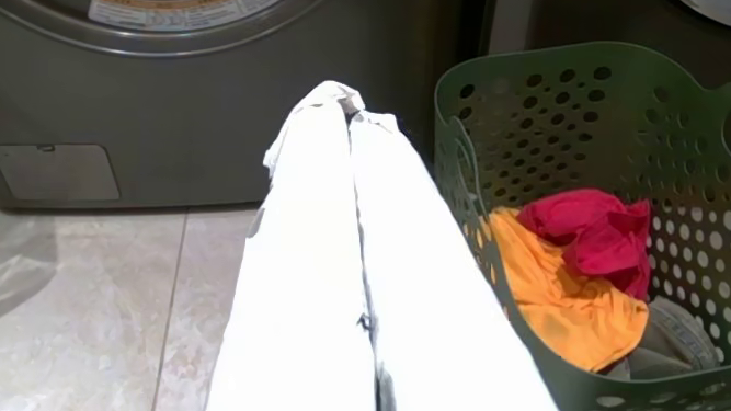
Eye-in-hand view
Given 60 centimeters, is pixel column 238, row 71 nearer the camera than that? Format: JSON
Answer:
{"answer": false}
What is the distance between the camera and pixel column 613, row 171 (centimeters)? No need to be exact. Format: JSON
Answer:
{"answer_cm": 88}
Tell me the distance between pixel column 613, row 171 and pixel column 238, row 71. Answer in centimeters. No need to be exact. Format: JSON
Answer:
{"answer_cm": 46}
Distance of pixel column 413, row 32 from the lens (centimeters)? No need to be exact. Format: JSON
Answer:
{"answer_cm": 82}
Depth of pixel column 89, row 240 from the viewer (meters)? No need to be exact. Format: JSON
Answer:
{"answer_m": 0.96}
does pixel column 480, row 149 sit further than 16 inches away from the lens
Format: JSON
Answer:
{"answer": true}
